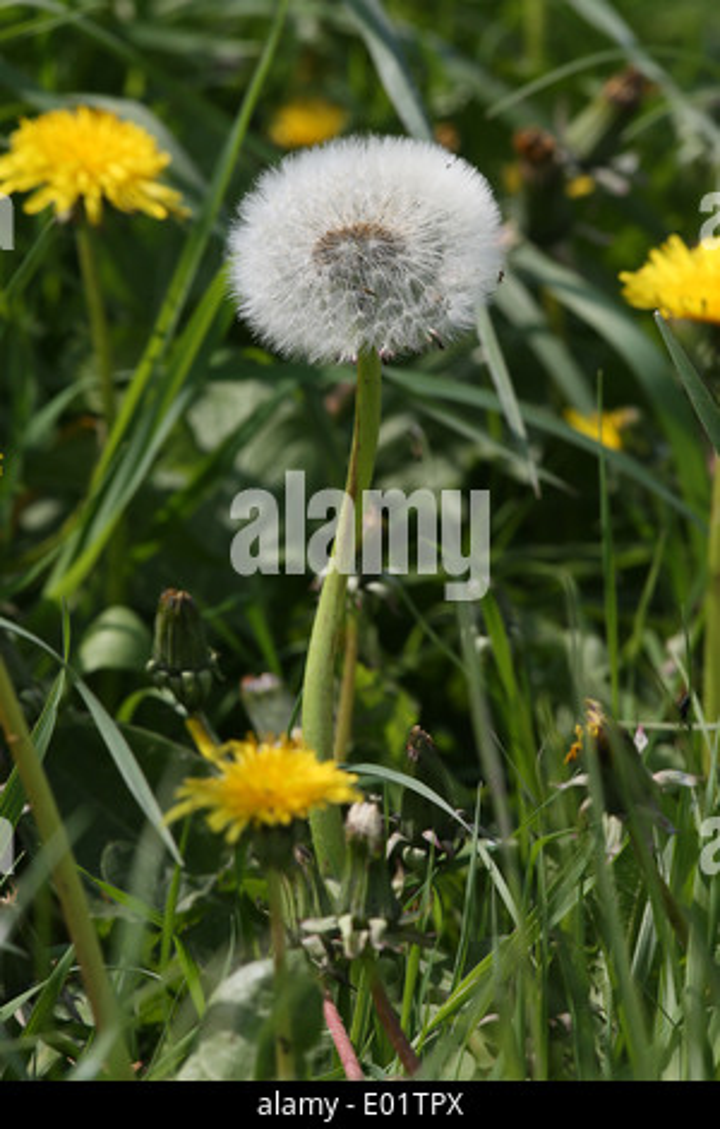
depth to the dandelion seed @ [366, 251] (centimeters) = 41.1
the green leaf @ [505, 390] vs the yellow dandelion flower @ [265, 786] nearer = yellow dandelion flower
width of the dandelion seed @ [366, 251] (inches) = 2.0
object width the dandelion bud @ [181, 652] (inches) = 0.4
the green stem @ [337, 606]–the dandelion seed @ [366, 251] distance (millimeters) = 66
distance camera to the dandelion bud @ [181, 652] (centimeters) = 45.4
